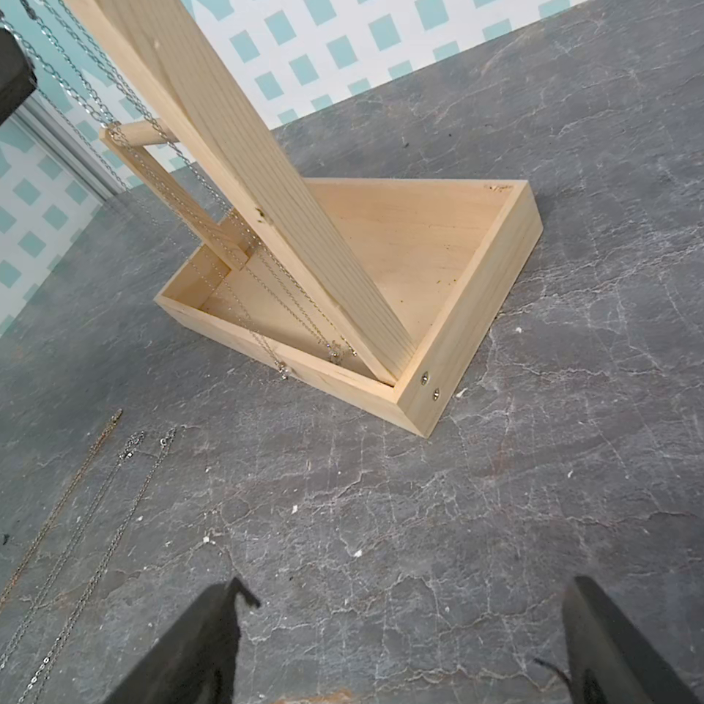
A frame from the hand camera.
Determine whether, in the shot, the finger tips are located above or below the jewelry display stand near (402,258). In the shot, the finger tips are below the jewelry display stand near (402,258).
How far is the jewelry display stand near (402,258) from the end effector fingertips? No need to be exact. Something like 29 centimetres.
